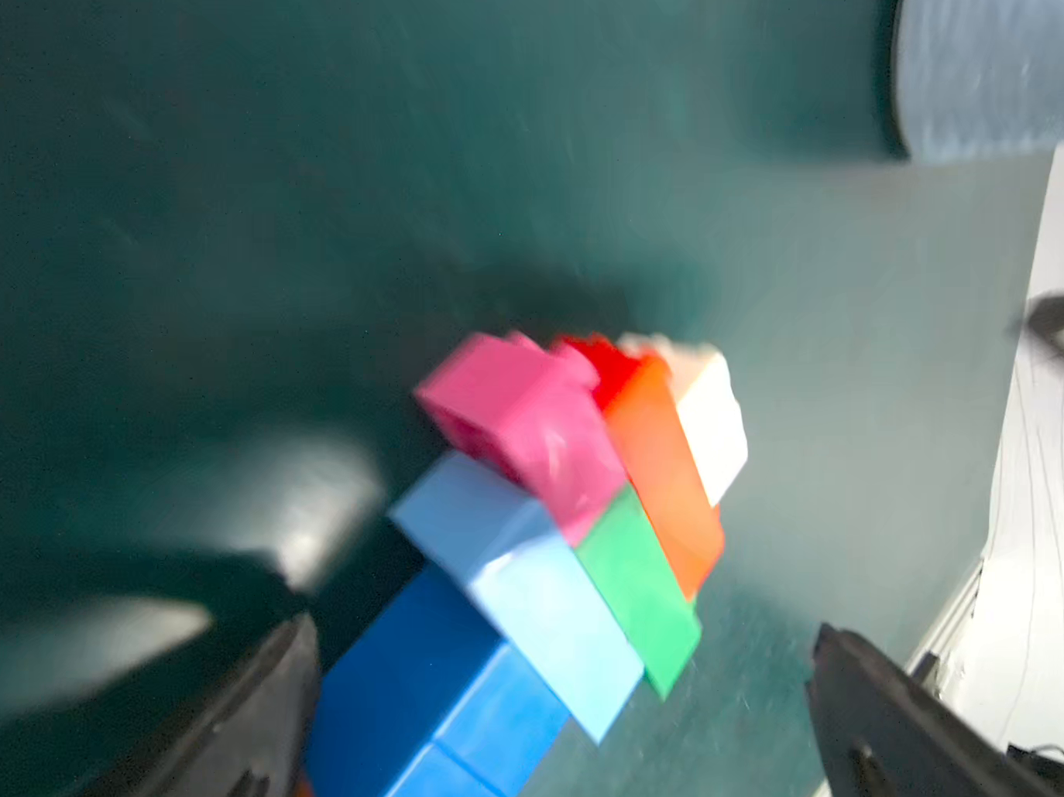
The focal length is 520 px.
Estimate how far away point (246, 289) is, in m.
0.087
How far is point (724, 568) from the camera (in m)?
0.208
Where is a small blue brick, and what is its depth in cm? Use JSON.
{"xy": [468, 517], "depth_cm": 9.8}
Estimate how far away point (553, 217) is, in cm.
12.5
